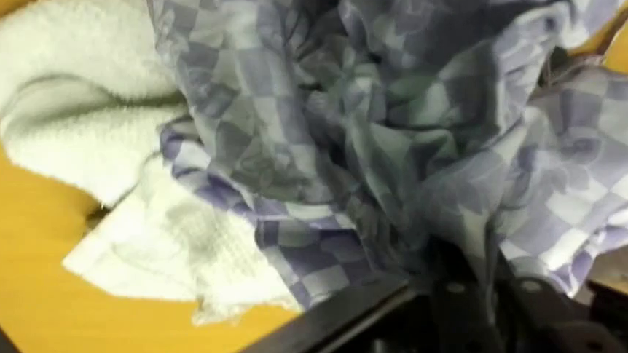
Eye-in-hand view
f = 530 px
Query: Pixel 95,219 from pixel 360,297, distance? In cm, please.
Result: 31.9 centimetres
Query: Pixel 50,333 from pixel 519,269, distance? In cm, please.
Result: 46.6 centimetres
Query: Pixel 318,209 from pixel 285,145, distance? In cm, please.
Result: 2.2 centimetres
